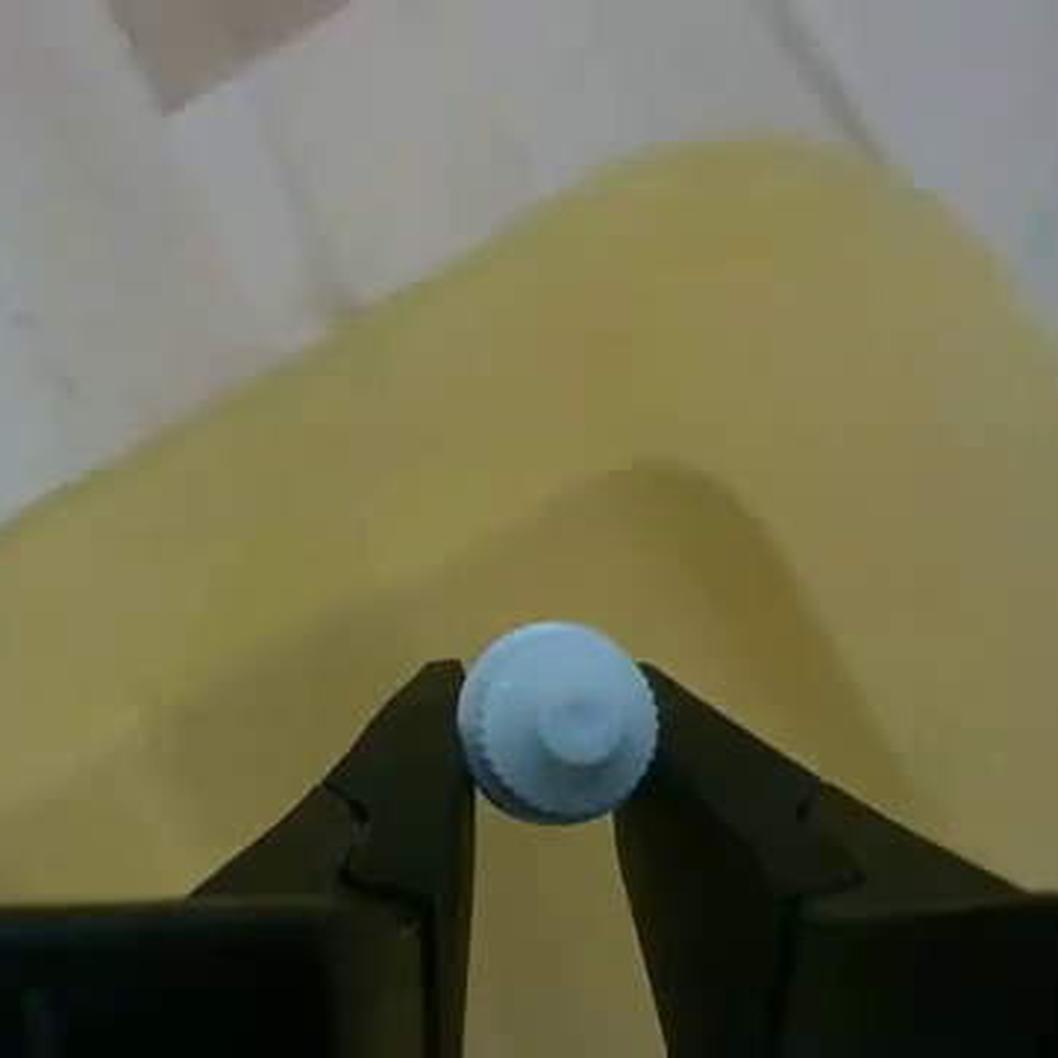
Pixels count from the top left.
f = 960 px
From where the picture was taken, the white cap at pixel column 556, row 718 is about 8 cm away.
